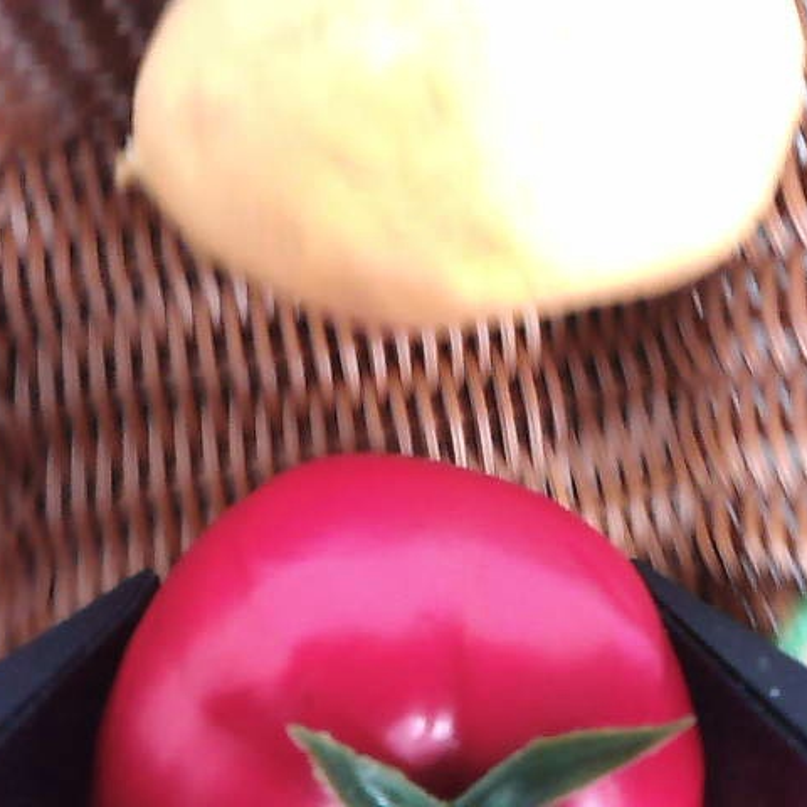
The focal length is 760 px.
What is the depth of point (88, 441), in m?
0.152
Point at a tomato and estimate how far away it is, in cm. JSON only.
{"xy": [417, 609], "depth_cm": 7.9}
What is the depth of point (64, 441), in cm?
15.2
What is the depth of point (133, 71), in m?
0.132
